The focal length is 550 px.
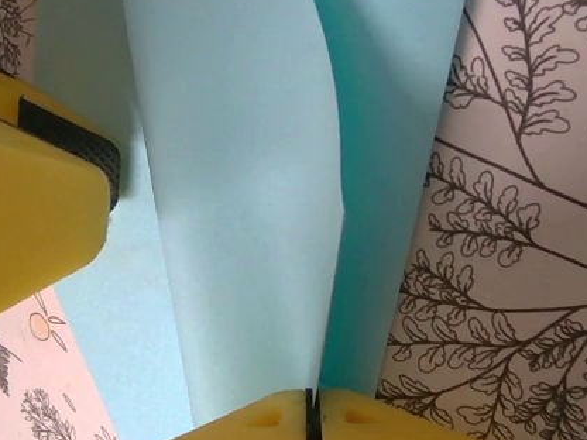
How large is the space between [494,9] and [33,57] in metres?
0.105

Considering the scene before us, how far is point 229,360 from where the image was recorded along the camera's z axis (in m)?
0.109

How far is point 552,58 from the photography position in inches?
2.80

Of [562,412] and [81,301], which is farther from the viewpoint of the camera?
[81,301]

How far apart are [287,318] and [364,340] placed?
0.015m

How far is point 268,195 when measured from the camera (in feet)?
0.316

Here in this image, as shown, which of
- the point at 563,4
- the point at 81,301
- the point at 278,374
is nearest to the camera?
the point at 563,4

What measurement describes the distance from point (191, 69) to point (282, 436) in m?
0.064

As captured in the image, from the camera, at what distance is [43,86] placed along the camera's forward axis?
129 mm

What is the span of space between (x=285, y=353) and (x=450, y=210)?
40mm

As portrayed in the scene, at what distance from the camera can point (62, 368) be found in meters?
0.146

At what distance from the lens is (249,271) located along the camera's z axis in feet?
0.333

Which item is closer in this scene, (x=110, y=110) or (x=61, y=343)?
(x=110, y=110)

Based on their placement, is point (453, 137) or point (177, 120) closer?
point (453, 137)

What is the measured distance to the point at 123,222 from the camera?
0.122 m

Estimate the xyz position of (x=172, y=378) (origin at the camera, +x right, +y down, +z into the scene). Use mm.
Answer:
(-27, 35, 124)

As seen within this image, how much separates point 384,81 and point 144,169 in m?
0.057

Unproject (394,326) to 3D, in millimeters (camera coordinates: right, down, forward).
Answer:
(17, 18, 91)

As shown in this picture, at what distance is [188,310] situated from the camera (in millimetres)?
113

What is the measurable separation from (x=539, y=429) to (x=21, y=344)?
0.442 ft

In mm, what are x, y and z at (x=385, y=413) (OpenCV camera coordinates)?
(13, 28, 79)

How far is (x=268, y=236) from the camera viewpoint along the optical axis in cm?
9.8

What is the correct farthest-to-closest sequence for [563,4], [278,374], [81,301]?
[81,301], [278,374], [563,4]
